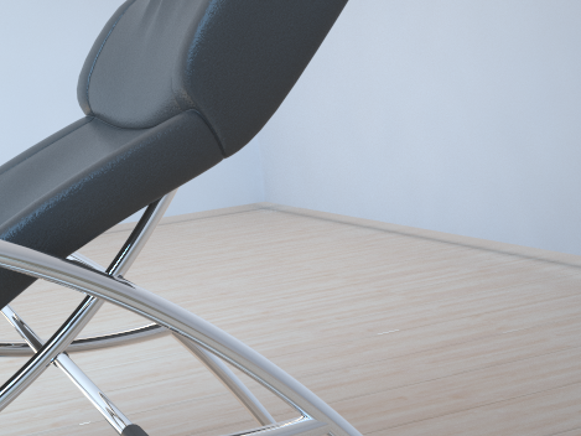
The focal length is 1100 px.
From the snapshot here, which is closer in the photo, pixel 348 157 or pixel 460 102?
pixel 460 102

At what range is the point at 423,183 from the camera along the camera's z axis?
4.76m

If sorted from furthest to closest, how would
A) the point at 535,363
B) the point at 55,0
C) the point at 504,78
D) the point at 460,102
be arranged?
the point at 55,0 → the point at 460,102 → the point at 504,78 → the point at 535,363

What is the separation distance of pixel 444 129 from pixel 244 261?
1.01 m

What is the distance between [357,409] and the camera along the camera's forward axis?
2489 mm

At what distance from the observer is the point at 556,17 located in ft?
12.2

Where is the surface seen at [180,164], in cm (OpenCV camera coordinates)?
(-14, -7, 140)

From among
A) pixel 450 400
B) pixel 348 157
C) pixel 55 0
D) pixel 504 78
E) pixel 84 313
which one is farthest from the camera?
pixel 55 0

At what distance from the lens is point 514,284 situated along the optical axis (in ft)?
12.0

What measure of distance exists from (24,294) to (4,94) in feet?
6.04

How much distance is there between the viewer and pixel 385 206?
5126mm

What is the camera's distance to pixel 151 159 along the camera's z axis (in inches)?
54.6

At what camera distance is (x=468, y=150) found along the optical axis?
4373 mm

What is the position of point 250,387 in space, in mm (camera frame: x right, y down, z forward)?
(-100, 425, 2765)

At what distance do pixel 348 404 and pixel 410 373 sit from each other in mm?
262

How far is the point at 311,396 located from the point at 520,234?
2.80 metres

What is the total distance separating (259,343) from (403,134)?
1.90 meters

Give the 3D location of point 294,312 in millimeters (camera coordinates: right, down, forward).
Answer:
(12, 309, 3585)

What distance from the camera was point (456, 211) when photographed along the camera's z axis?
4535 millimetres

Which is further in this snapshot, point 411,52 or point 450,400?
point 411,52

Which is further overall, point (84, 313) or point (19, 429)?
point (19, 429)

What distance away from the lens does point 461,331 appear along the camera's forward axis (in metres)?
3.10

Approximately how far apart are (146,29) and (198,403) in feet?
3.83
